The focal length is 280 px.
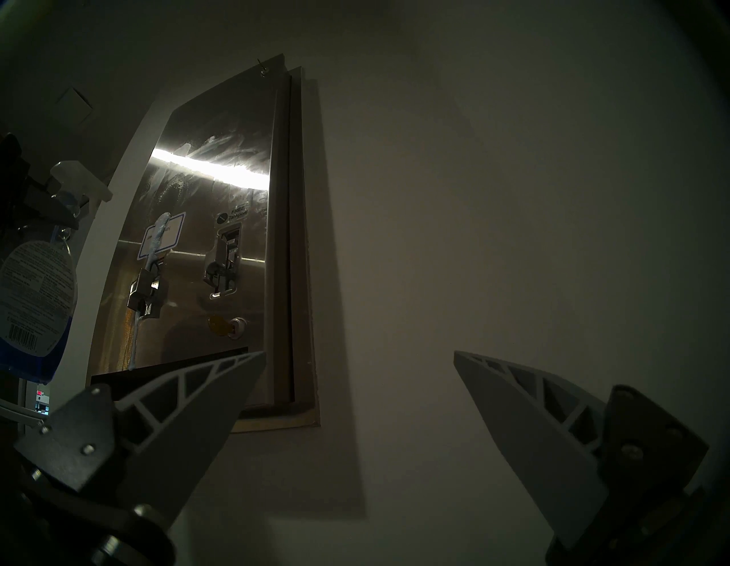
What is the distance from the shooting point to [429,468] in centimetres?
21.2

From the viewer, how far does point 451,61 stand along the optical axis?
1.429 feet

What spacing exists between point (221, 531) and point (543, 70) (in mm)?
743

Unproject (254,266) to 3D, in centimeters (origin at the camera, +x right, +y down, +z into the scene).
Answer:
(-11.0, -1.5, 28.4)

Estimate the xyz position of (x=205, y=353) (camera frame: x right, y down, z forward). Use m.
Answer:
(-0.151, 0.070, 0.257)

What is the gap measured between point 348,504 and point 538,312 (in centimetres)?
23.9

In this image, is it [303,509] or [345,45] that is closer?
[303,509]

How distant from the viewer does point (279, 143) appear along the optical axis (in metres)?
0.382

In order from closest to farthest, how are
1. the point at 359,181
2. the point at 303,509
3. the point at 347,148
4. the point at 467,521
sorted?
1. the point at 467,521
2. the point at 303,509
3. the point at 359,181
4. the point at 347,148

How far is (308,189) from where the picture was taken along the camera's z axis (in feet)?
1.285

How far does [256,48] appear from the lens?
764 millimetres

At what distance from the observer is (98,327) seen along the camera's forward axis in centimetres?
32.8

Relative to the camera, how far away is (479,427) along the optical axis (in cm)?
21.5

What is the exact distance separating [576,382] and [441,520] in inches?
6.19

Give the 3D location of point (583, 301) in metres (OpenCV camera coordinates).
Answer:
(0.204, 0.019, 0.229)

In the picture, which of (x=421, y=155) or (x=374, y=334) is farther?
(x=421, y=155)

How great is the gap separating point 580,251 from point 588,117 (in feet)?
0.709

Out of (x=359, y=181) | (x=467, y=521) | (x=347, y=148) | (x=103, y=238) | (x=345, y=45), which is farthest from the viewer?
(x=345, y=45)

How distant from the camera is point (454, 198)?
1.042 ft

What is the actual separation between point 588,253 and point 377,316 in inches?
8.61

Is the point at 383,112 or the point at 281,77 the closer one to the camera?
the point at 383,112

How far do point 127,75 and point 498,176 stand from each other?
6.475 feet

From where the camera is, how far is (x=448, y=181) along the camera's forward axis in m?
0.331
